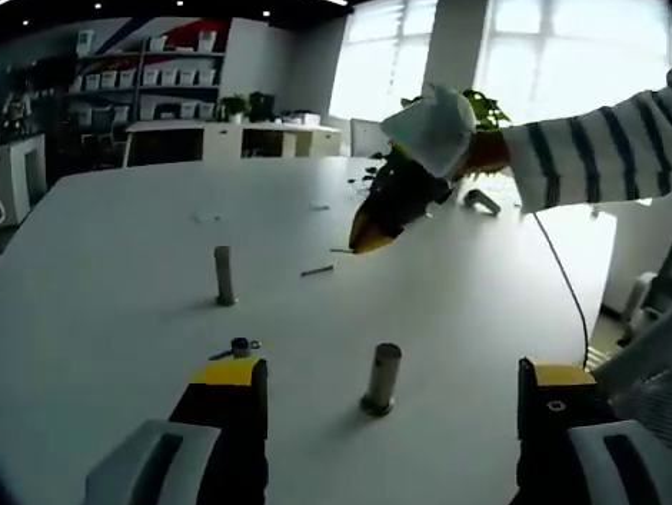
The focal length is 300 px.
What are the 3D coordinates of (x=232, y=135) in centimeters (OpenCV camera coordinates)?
(-104.2, -110.0, 266.7)

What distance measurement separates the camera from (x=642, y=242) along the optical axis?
131.2cm

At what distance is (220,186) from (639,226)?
2.490 m

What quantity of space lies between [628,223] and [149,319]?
2.538 m

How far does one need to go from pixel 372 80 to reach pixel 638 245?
3438 millimetres

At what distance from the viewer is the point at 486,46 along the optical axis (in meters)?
2.035

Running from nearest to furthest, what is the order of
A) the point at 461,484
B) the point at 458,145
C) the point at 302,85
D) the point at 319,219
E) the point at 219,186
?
the point at 461,484, the point at 458,145, the point at 319,219, the point at 219,186, the point at 302,85

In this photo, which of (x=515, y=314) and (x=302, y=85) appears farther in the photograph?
(x=302, y=85)

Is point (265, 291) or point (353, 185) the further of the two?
point (353, 185)

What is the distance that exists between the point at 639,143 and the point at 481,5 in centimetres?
297.5

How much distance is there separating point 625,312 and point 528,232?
2.399ft

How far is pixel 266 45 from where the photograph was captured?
14.552ft

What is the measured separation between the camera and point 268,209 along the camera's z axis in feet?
2.040

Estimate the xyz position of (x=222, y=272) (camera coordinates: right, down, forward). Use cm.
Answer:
(-12.3, 2.3, 31.0)

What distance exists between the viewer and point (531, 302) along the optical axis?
1.256ft

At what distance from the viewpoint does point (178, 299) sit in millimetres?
320

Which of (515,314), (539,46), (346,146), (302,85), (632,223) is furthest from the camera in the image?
(302,85)

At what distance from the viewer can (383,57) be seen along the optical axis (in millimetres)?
3147

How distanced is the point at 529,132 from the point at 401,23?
3715 millimetres

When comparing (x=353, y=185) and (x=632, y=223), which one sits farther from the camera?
(x=632, y=223)

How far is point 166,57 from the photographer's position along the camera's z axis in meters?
3.641

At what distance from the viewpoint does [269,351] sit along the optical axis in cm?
27.5

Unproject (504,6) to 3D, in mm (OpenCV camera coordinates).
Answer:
(1432, -2255, 1752)
